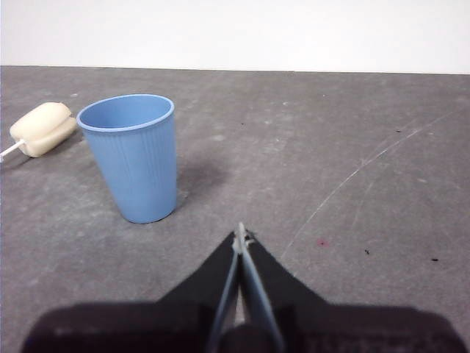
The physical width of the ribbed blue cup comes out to 6.5 centimeters.
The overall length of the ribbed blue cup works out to 11.9 centimeters.
